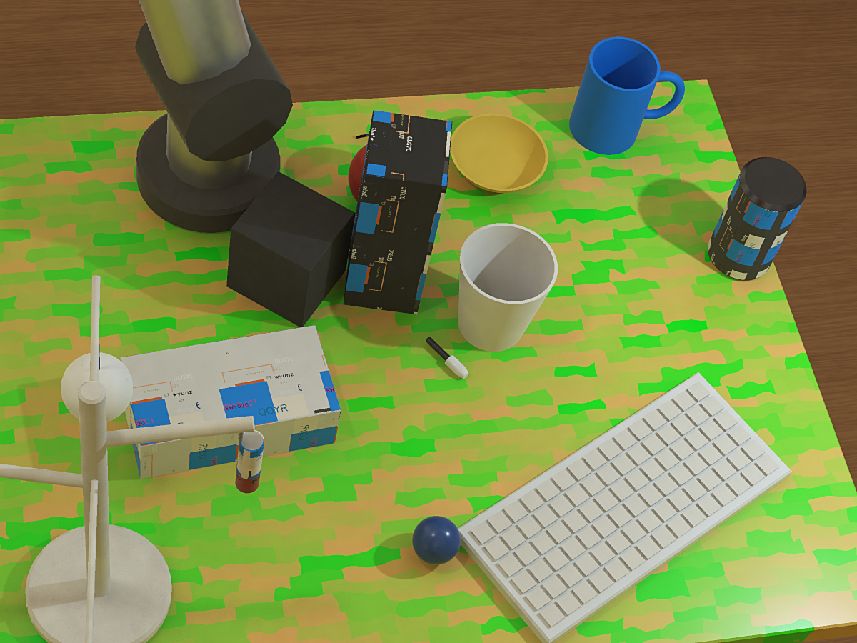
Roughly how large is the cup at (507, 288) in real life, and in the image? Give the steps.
Physical size ≈ 11.9 cm
Edges: (506, 348), (509, 223)
Apparent size = √((509 − 506)² + (348 − 223)²) = 125 px
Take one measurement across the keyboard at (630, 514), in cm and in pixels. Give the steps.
Physical size ≈ 13.1 cm
Edges: (583, 447), (665, 563)
Apparent size = √((665 − 583)² + (563 − 447)²) = 142 px
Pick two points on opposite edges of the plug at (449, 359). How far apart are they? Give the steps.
Physical size ≈ 5.3 cm
Edges: (427, 337), (466, 376)
Apparent size = √((466 − 427)² + (376 − 337)²) = 55 px
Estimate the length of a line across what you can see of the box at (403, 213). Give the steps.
Physical size ≈ 7.4 cm
Edges: (356, 206), (439, 220)
Apparent size = √((439 − 356)² + (220 − 206)²) = 84 px
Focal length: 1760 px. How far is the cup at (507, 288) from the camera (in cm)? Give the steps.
Distance from the camera = focal length × physical size ÷ apparent size = 1760 × 11.9 ÷ 125 = 167.6 cm
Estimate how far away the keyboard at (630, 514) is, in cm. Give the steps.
Distance from the camera = focal length × physical size ÷ apparent size = 1760 × 13.1 ÷ 142 = 162.4 cm
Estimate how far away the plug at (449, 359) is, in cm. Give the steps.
Distance from the camera = focal length × physical size ÷ apparent size = 1760 × 5.3 ÷ 55 = 169.6 cm
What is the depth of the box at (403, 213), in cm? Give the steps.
Distance from the camera = focal length × physical size ÷ apparent size = 1760 × 7.4 ÷ 84 = 155.0 cm
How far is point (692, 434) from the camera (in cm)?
163.6
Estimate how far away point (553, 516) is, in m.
1.57
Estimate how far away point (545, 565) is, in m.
1.54
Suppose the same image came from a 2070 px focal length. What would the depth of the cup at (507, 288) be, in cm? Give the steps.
Distance from the camera = focal length × physical size ÷ apparent size = 2070 × 11.9 ÷ 125 = 197.1 cm
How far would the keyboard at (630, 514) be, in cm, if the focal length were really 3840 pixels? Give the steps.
Distance from the camera = focal length × physical size ÷ apparent size = 3840 × 13.1 ÷ 142 = 354.3 cm
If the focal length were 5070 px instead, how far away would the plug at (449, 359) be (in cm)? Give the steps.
Distance from the camera = focal length × physical size ÷ apparent size = 5070 × 5.3 ÷ 55 = 488.6 cm
